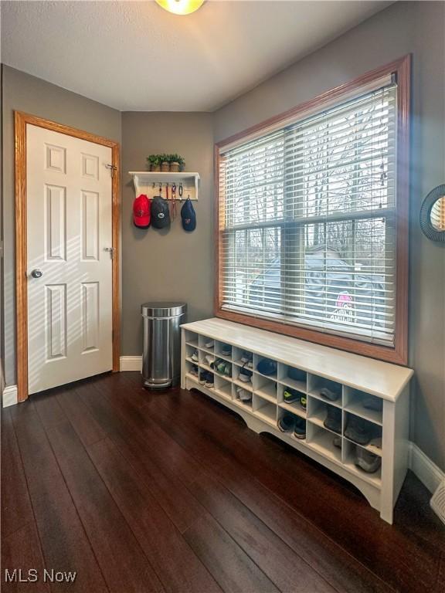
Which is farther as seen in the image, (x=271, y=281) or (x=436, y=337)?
(x=271, y=281)

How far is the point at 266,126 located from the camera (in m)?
2.08

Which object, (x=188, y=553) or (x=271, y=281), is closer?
(x=188, y=553)

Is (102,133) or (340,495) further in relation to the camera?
(102,133)

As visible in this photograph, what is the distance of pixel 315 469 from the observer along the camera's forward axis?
1.45m

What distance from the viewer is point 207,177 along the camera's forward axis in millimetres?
2539

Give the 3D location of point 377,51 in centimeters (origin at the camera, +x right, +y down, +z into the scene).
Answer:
(88, -139, 150)

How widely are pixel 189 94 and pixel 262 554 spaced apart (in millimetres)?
3009

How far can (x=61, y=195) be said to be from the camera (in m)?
2.23

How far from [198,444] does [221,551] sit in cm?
63

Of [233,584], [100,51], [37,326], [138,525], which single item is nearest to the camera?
[233,584]

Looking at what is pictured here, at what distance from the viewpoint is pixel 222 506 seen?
1.22 metres

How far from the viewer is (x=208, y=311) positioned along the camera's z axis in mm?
2633

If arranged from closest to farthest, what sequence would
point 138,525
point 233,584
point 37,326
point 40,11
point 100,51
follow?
point 233,584 < point 138,525 < point 40,11 < point 100,51 < point 37,326

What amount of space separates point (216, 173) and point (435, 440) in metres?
2.47

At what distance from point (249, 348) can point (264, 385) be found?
31 centimetres

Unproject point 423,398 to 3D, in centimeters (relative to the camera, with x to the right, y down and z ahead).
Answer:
(105, 53, 138)

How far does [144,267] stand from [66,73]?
1591 mm

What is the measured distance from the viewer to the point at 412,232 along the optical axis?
1.41 meters

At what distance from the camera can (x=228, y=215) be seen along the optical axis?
2496mm

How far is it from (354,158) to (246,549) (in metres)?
2.06

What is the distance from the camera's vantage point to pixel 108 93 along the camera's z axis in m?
2.26

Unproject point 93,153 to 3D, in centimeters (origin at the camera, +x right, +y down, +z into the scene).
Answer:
(-116, -129, 239)
